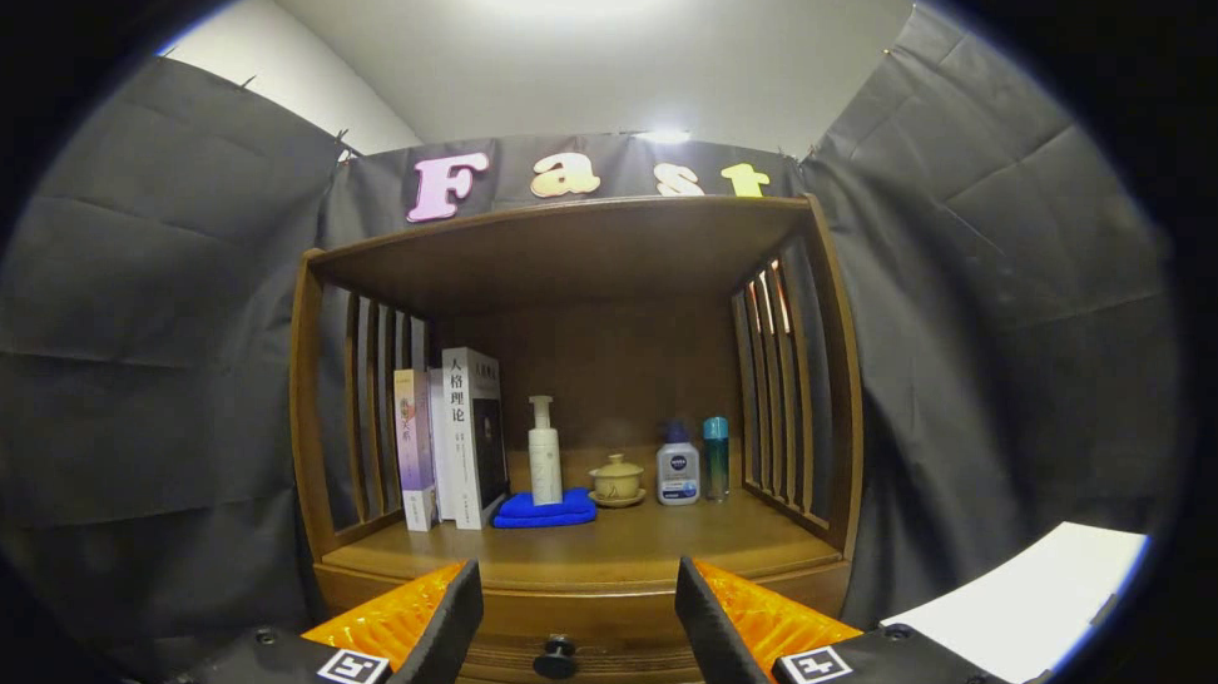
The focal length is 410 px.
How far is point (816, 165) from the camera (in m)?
1.29
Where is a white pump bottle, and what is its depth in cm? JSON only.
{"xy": [544, 439], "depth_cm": 56.7}
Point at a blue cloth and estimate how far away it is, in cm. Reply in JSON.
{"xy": [521, 514], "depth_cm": 50.3}
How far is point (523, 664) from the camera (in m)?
0.30
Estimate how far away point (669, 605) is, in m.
0.30
